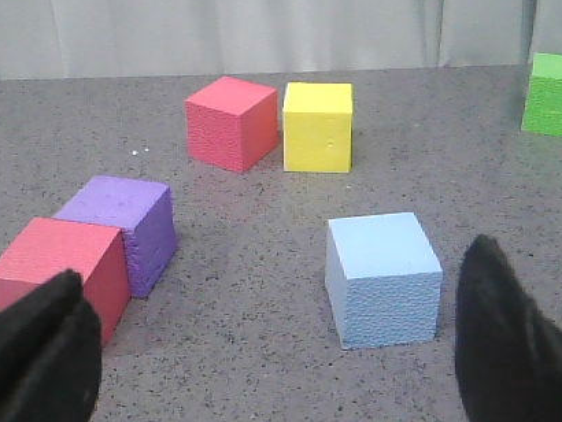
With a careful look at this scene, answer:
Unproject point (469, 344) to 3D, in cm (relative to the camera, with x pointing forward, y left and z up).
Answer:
(10.8, -3.0, -2.1)

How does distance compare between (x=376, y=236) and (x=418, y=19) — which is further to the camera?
(x=418, y=19)

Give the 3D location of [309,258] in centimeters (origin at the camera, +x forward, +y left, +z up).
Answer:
(50.6, -2.1, -3.5)

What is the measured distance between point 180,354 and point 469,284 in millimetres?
344

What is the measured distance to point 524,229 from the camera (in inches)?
20.86

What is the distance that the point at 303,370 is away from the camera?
0.417 meters

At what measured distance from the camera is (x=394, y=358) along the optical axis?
1.391 feet

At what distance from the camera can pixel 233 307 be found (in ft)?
1.519

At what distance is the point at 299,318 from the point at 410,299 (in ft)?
0.265

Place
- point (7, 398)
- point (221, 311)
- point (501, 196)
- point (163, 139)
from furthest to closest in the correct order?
point (163, 139)
point (501, 196)
point (221, 311)
point (7, 398)

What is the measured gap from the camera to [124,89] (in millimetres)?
761

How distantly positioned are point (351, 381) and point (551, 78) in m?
0.377

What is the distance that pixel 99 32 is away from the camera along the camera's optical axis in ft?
2.489

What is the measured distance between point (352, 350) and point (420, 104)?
36.5cm

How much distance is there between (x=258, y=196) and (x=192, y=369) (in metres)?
0.193

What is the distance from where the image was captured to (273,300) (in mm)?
469

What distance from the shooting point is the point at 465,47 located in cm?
78.5

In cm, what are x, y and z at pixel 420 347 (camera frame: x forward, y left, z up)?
(43.1, -8.8, -8.6)

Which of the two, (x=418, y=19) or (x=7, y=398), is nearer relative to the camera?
(x=7, y=398)

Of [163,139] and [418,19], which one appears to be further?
[418,19]

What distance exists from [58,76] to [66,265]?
0.446m

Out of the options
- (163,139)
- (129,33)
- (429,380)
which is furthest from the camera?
(129,33)

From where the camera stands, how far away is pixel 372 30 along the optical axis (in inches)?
30.44
